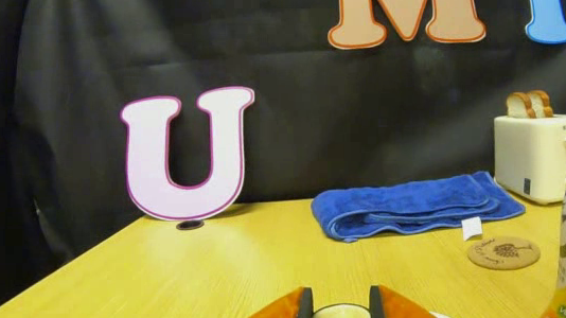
Of point (x=311, y=3) and point (x=142, y=292), the lower depth value goes to point (x=142, y=292).
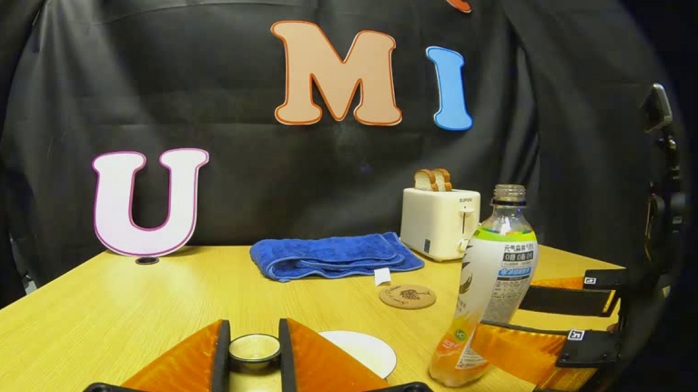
Of point (x=337, y=325) and the bottle at pixel (x=488, y=289), the lower depth value goes to the bottle at pixel (x=488, y=289).
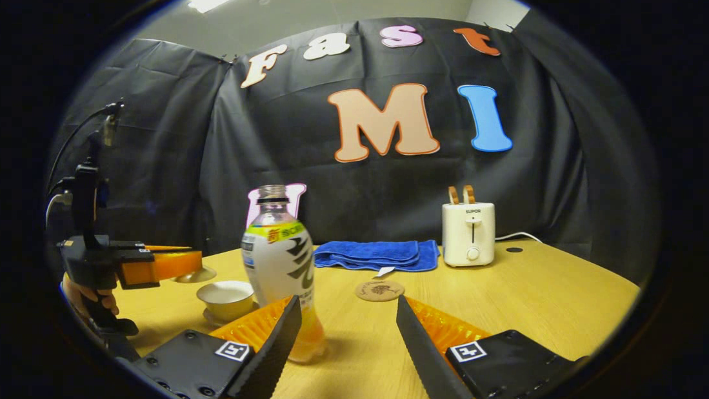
Of point (x=268, y=319) and the round coaster at pixel (x=380, y=290), the lower depth value goes to point (x=268, y=319).
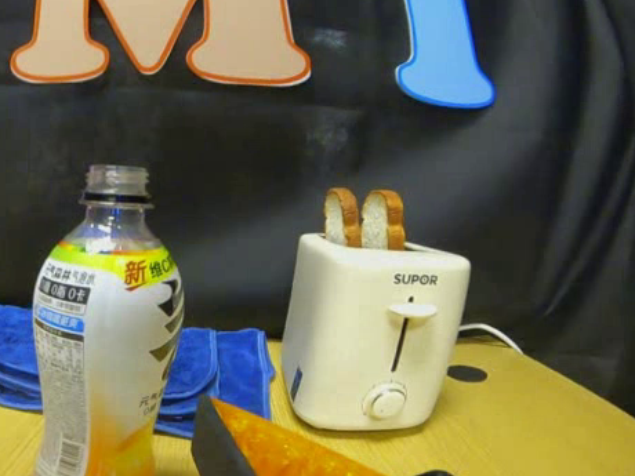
Of point (x=420, y=403) and point (x=101, y=203), the lower depth value goes to point (x=101, y=203).
